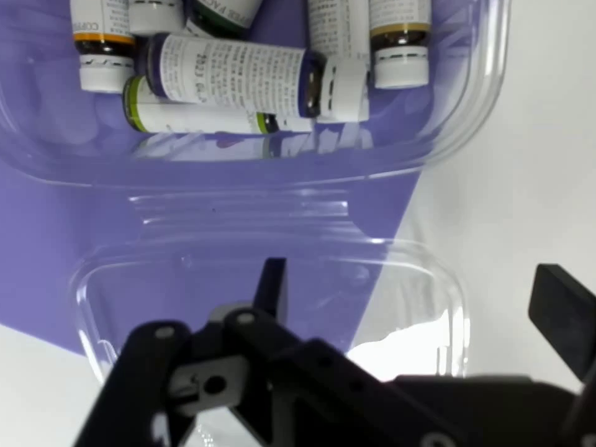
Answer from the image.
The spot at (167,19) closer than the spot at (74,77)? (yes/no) Yes
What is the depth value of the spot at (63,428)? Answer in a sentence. From where the picture was taken, the spot at (63,428) is about 10.7 inches away.
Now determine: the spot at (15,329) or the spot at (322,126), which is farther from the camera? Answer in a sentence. Ranking the spot at (15,329) and the spot at (322,126) by depth, the farther comes out as the spot at (15,329).
